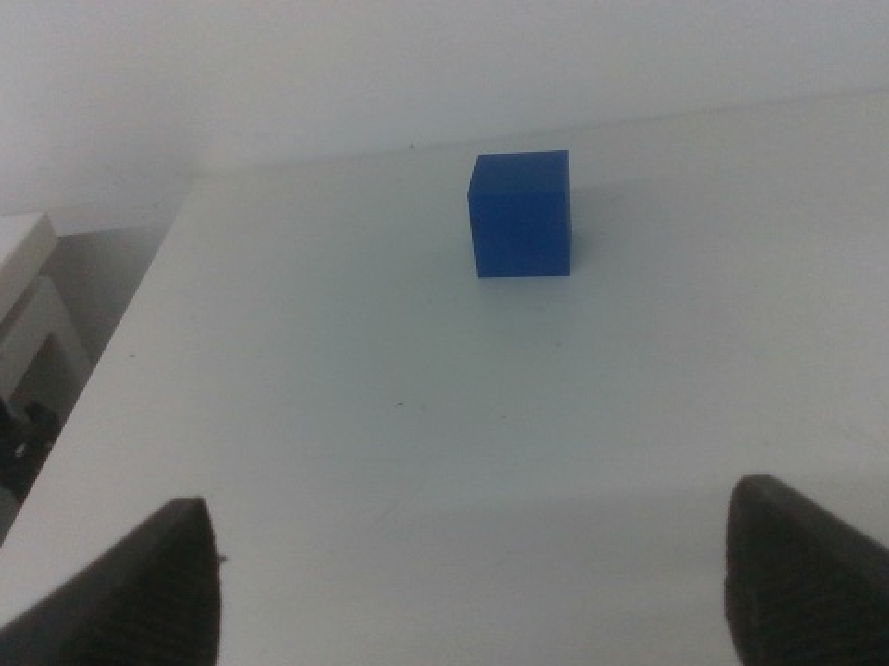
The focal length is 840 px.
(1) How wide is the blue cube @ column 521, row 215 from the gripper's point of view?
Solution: 5 centimetres
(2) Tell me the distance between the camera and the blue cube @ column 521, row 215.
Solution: 41 centimetres
